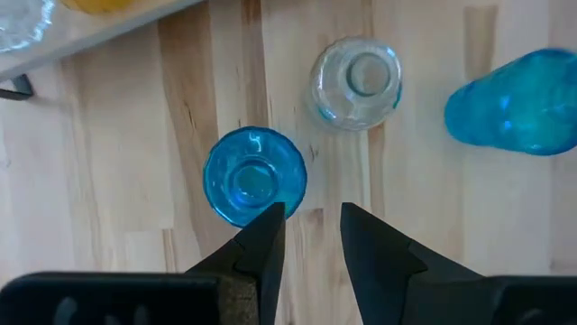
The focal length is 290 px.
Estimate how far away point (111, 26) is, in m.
0.201
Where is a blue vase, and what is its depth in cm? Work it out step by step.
Location: (511, 112)
Opposite edges: (510, 62), (510, 150)
Span in pixels = 150 - 62 = 88 px
Physical span ~ 6.1 cm
Depth = focal length * physical span / span in pixels = 290 * 6.1 / 88 = 20.1 cm
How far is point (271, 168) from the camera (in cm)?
16.9
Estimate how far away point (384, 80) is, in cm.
16.7
